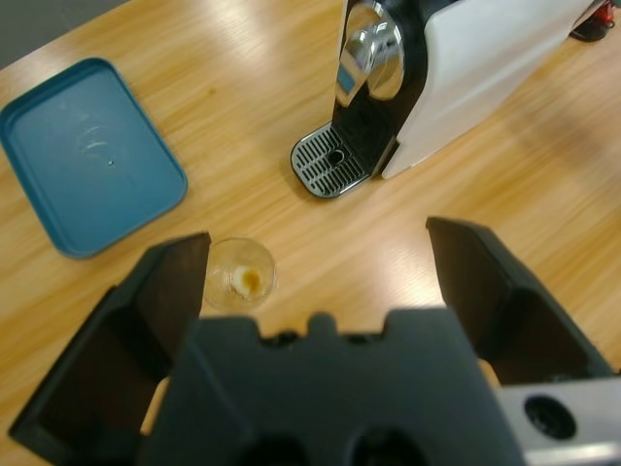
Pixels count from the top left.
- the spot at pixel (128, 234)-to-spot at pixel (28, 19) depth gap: 37.2 inches
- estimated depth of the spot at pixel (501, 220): 14.5 inches
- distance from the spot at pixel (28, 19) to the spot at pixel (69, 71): 59.7 inches
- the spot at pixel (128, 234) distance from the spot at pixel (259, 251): 6.1 inches
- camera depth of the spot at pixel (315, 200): 14.4 inches
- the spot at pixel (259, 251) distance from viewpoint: 13.8 inches
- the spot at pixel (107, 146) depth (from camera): 14.6 inches
